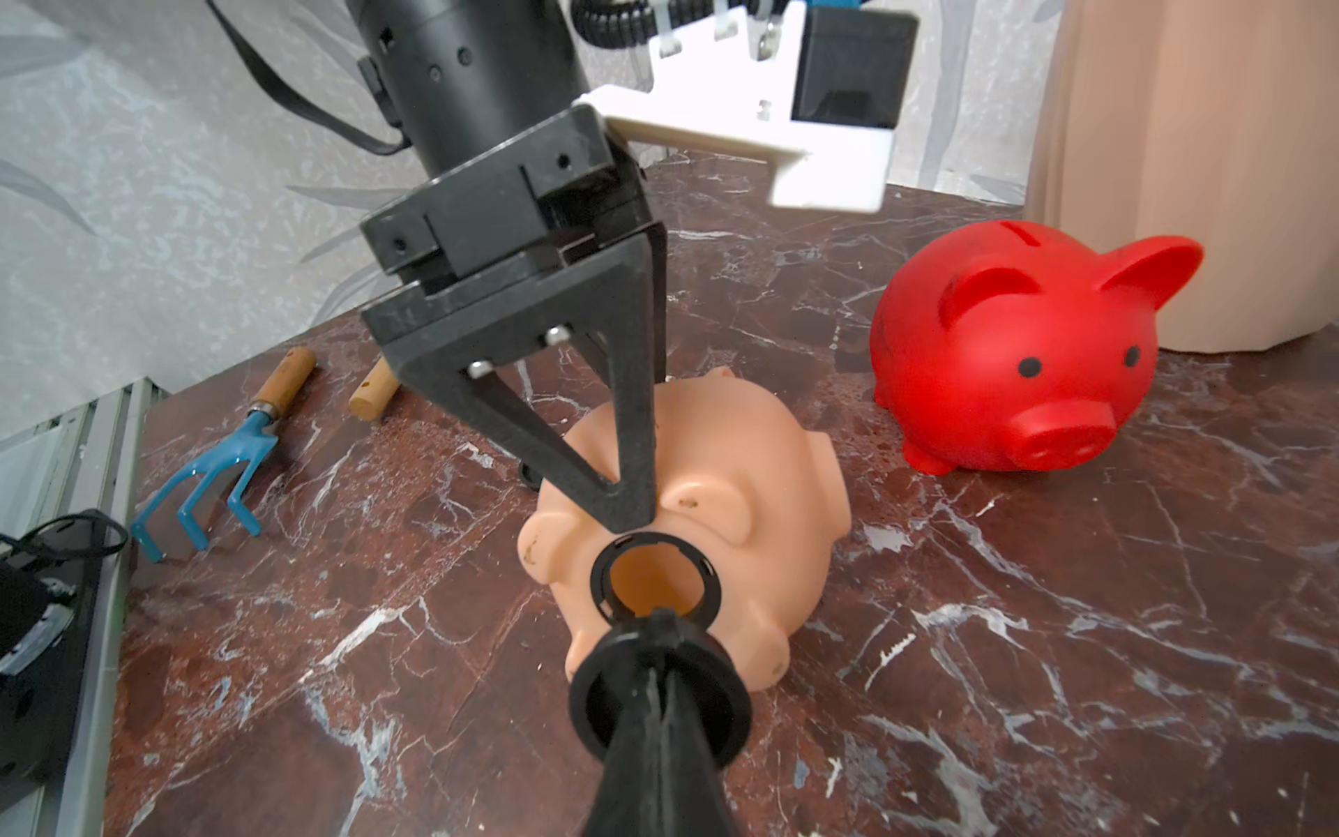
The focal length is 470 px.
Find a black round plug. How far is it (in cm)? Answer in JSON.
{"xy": [601, 696], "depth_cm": 9.4}
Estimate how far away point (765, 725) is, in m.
0.186
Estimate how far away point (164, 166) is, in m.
0.440
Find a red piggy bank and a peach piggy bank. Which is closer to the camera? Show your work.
Red piggy bank: at (1014, 363), depth ~ 18.4 cm
Peach piggy bank: at (724, 464), depth ~ 14.9 cm
Comparison: 14.9 < 18.4
Closer: peach piggy bank
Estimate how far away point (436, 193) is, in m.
0.111
